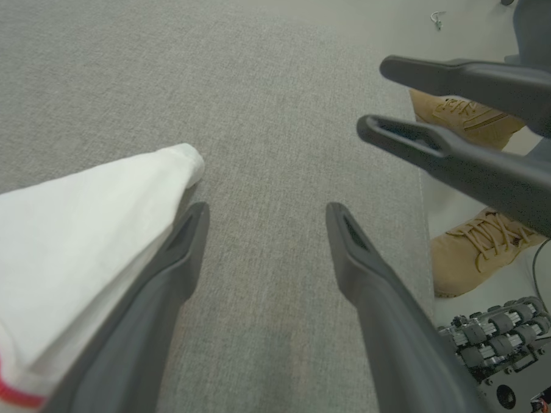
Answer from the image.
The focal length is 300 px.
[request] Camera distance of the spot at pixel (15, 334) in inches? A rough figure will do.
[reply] Roughly 3 in from the viewpoint.
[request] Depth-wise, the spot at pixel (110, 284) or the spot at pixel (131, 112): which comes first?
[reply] The spot at pixel (110, 284), I think.
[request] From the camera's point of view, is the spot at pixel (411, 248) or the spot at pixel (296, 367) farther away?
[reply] The spot at pixel (411, 248) is farther.
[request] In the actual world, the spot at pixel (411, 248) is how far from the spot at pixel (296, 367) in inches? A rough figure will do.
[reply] That's roughly 4 in.
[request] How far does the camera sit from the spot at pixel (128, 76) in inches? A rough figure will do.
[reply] I'd estimate 8 in.
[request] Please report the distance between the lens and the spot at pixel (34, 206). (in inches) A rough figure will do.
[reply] Close to 4 in.
